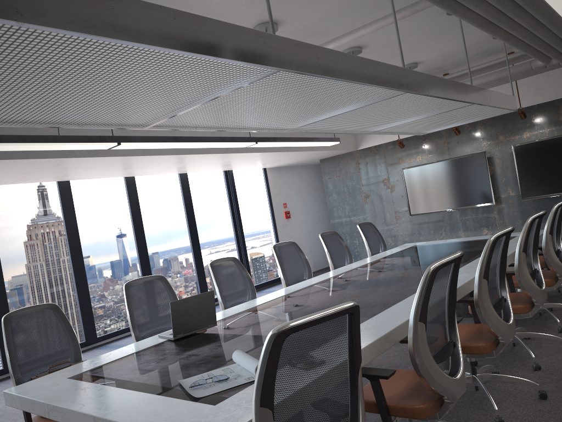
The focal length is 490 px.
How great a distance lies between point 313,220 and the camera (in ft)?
39.0

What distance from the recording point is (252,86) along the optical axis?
3.02 meters

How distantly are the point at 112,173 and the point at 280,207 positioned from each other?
14.6ft

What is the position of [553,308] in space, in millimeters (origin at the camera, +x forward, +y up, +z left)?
(5194, -1040, -2908)

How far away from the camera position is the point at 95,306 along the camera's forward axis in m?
7.52

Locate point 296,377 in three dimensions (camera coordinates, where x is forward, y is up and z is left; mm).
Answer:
(1745, -597, -54)

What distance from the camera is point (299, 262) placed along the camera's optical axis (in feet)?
19.0

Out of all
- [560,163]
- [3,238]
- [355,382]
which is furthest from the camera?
[560,163]

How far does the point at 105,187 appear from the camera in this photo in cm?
793

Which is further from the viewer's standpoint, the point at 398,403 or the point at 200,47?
the point at 398,403

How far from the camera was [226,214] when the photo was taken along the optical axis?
9860 mm

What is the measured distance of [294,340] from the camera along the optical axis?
1.69 metres

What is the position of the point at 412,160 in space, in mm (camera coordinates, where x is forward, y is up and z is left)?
(9513, 992, -2580)

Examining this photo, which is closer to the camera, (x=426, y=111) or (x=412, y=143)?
(x=426, y=111)

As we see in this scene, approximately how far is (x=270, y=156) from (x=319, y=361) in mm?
7125

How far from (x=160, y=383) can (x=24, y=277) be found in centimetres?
519

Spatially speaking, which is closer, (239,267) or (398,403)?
(398,403)

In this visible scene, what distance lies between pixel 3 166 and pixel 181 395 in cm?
415

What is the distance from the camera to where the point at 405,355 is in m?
4.53

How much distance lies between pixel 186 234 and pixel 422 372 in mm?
7120

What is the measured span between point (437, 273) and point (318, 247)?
9439 millimetres

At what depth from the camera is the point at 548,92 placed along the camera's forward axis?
790 centimetres

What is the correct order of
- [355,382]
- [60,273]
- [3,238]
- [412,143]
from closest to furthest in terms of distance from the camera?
[355,382] < [3,238] < [60,273] < [412,143]
